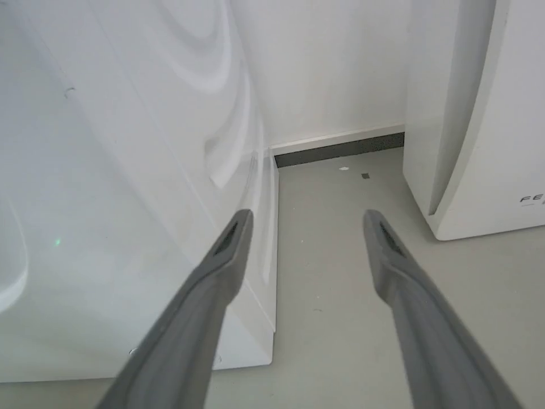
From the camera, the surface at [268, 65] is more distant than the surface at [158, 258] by 0.384 m.
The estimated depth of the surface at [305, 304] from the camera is 0.479 m.
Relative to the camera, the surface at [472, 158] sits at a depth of 0.340 m.
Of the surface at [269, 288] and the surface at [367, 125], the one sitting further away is the surface at [367, 125].
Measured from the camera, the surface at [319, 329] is 0.442 m away.
